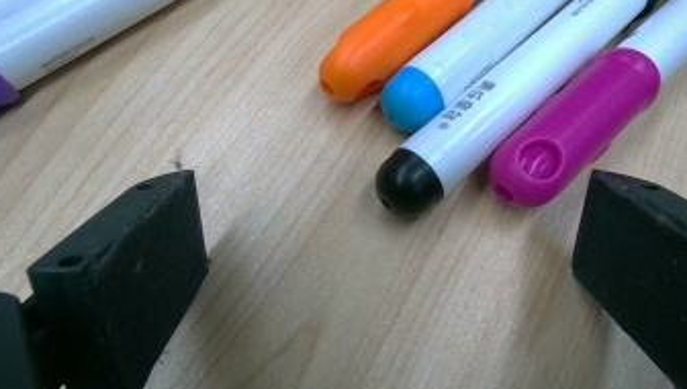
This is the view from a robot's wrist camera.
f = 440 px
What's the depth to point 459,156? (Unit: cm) 9.4 cm.
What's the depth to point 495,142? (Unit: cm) 9.8 cm.
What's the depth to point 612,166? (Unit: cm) 10.8 cm.
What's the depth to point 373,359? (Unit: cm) 9.0 cm.
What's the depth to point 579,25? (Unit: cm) 10.8 cm.
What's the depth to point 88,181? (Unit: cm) 10.8 cm.
